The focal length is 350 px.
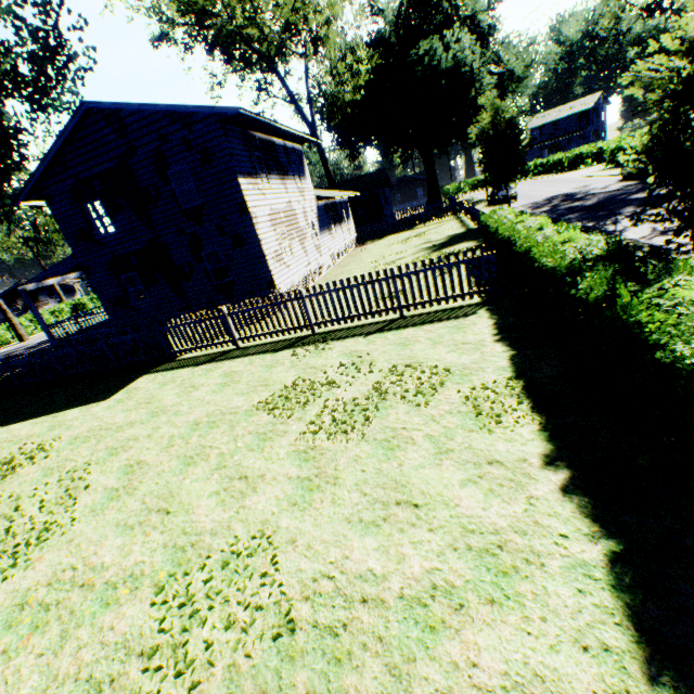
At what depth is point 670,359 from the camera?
340 cm

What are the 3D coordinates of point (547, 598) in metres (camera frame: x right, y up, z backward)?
(1.81, -2.28, -3.15)

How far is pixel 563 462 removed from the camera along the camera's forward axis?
4438mm

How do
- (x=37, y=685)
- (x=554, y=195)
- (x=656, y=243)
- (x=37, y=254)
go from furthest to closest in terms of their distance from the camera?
1. (x=37, y=254)
2. (x=554, y=195)
3. (x=656, y=243)
4. (x=37, y=685)

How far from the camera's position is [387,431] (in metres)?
6.01

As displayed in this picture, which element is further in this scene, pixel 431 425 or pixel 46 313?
pixel 46 313

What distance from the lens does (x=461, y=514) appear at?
13.6ft

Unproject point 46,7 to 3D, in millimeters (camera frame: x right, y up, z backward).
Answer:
(-16328, 18446, -18828)

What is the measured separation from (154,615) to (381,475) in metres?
3.18

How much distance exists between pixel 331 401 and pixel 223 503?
113 inches

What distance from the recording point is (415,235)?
29172 mm

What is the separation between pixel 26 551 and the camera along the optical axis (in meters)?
5.69

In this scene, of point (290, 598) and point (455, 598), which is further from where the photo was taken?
point (290, 598)

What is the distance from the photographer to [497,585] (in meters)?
3.35

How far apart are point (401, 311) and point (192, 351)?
27.6 feet

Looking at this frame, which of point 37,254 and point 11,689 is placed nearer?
point 11,689

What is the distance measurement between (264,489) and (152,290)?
1577 cm

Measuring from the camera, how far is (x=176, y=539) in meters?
5.04

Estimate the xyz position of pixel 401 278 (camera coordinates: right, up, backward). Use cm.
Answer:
(172, 216, -1088)

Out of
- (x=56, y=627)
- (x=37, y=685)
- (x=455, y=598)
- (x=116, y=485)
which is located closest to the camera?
(x=455, y=598)

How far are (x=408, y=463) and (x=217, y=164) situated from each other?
14583 mm

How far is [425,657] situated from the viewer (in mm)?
2990

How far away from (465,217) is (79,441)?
31.9 m
